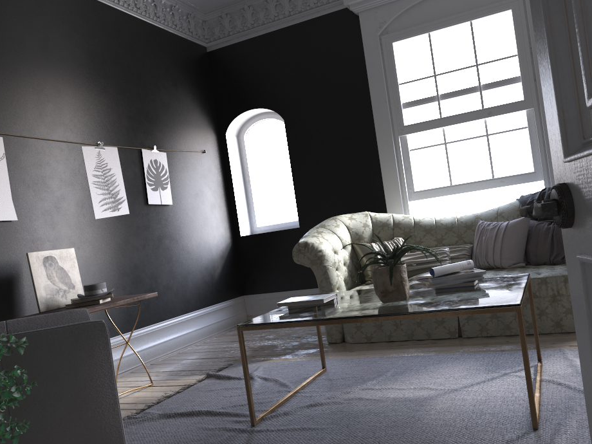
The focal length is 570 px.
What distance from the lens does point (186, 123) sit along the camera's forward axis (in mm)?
6679

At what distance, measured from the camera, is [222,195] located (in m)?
7.16

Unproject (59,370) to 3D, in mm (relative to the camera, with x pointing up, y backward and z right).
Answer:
(-529, -2009, -844)

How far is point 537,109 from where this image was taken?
569 cm

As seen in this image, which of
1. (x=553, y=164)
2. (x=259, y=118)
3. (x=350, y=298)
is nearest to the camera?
(x=553, y=164)

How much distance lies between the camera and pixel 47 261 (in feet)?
13.8

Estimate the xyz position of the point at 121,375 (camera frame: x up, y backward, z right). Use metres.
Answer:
(-1.35, -4.97, -1.54)

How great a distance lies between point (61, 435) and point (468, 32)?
546 cm

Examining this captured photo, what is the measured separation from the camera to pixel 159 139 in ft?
20.2

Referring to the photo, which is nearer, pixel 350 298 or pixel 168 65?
pixel 350 298

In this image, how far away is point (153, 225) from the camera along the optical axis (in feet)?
19.2

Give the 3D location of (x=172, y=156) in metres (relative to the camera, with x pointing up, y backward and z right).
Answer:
(0.72, -6.33, -1.36)

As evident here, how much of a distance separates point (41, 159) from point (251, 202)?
126 inches

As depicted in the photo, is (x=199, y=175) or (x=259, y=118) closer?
(x=199, y=175)

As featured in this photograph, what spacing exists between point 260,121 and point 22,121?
11.2ft

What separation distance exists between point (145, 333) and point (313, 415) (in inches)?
111

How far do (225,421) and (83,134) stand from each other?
3.11m

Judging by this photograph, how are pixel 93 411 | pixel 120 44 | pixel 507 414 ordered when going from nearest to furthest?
pixel 93 411, pixel 507 414, pixel 120 44

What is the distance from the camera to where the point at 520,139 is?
5.84 metres

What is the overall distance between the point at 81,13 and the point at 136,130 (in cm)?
117

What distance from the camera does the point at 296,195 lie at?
22.6 ft

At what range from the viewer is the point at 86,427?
2027mm

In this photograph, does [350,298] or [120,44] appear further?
[120,44]
